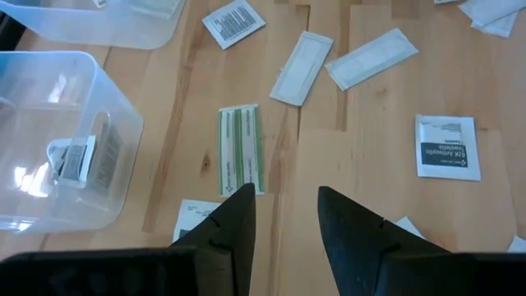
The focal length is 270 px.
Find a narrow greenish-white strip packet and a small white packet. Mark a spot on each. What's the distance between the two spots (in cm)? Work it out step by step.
Narrow greenish-white strip packet: pixel (240, 134), depth ≈ 25.6 cm
Small white packet: pixel (445, 139), depth ≈ 23.2 cm
Offset across the image ≈ 18.2 cm
Depth offset = 25.6 - 23.2 = 2.4 cm
Distance = √(offset across the image² + depth offset²) = √(18.2² + 2.4²) = 18.4 cm
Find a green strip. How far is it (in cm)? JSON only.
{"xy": [256, 109], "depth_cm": 26.3}
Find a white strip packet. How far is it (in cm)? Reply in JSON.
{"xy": [379, 54], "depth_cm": 26.9}
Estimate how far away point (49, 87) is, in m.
0.302
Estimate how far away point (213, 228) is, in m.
0.069
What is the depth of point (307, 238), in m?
0.218
